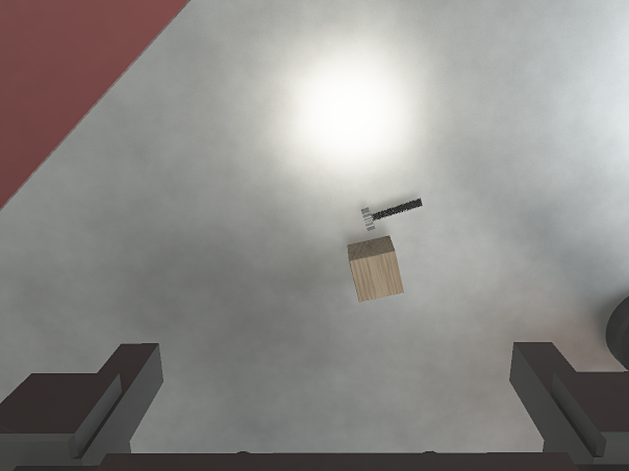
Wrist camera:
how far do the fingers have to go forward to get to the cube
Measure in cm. 24.2 cm
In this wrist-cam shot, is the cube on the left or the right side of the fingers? right
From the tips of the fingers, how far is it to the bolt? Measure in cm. 27.3 cm
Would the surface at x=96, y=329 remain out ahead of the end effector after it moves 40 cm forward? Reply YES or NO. NO
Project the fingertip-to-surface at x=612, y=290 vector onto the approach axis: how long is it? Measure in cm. 28.4 cm
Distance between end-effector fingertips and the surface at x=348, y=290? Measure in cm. 30.1 cm
